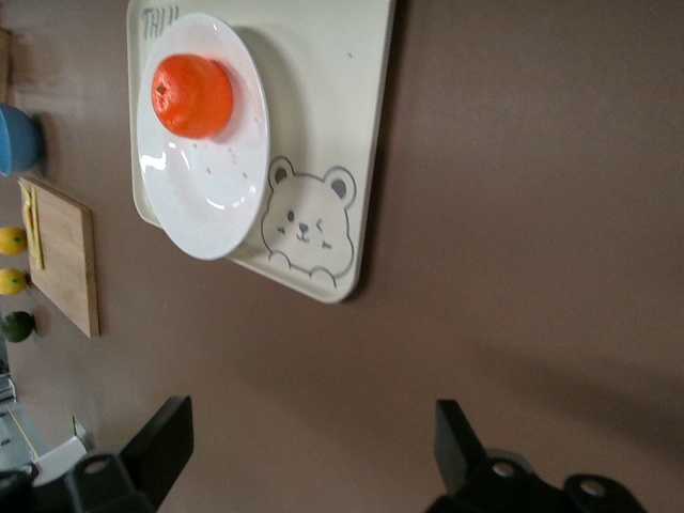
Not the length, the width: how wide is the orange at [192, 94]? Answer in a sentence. The orange at [192, 94] has a width of 7.1 centimeters.
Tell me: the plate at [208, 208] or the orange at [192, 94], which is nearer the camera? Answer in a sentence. Between the plate at [208, 208] and the orange at [192, 94], the one more in the foreground is the orange.
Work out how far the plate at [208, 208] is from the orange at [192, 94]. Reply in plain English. Straight-line distance, the plate at [208, 208] to the orange at [192, 94]: 13.2 centimeters.
